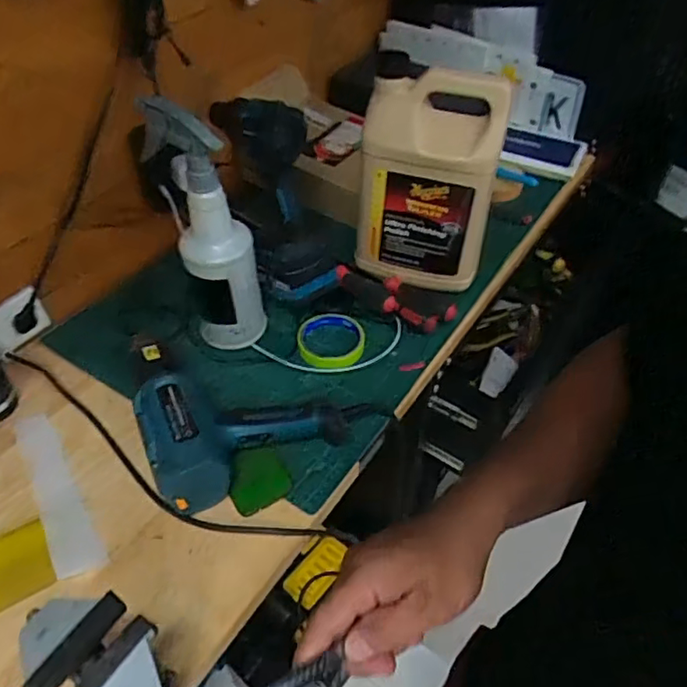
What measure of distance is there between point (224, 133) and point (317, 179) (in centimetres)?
23.3

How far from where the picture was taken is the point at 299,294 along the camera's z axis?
2.543 feet

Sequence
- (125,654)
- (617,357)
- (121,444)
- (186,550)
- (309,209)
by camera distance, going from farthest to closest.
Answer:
(309,209) → (121,444) → (186,550) → (617,357) → (125,654)

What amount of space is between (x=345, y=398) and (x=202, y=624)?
28.3cm

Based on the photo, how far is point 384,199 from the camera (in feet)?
2.50

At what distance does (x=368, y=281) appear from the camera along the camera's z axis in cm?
83.2

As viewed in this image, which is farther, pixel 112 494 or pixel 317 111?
pixel 317 111

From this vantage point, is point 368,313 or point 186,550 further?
point 368,313

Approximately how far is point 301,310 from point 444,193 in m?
0.24

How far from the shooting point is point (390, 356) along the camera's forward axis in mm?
760

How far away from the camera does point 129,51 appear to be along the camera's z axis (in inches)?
30.32

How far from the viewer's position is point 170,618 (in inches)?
21.53

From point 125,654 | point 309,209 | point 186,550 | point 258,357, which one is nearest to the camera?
point 125,654

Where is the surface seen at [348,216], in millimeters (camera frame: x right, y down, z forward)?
(8, -203, 949)

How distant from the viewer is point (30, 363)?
0.74 meters

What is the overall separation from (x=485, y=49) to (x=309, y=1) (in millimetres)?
323

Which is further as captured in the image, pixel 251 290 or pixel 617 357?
pixel 251 290

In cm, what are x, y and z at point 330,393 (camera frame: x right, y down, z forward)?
(-1.5, 6.0, 70.8)

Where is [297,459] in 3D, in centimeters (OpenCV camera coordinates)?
(-5.0, 12.8, 65.2)

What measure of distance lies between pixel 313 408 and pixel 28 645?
35.7 centimetres

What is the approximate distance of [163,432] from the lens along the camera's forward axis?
0.59 meters

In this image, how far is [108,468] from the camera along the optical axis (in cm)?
65.0

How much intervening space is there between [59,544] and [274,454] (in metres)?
0.23
